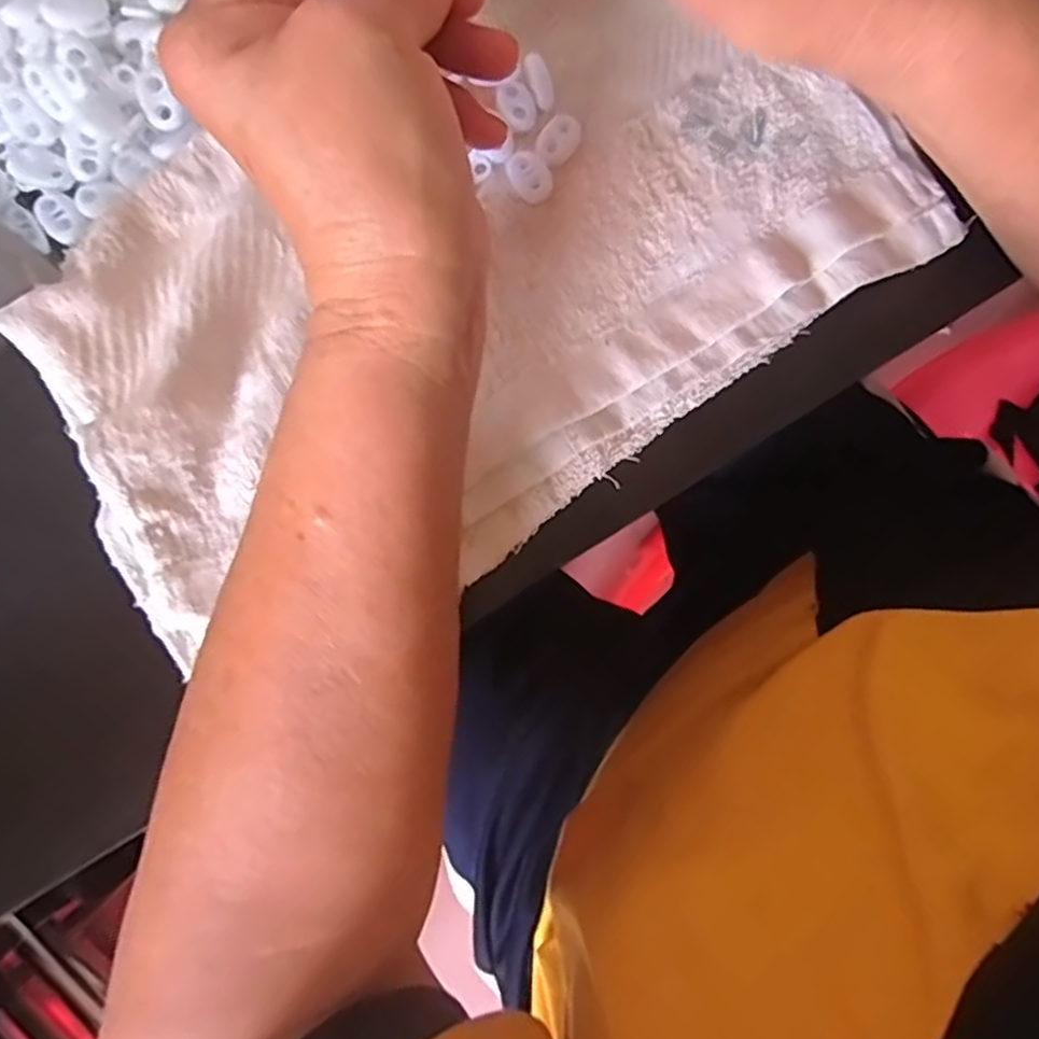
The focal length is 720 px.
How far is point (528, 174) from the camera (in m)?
0.28
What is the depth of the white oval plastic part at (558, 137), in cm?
29.0
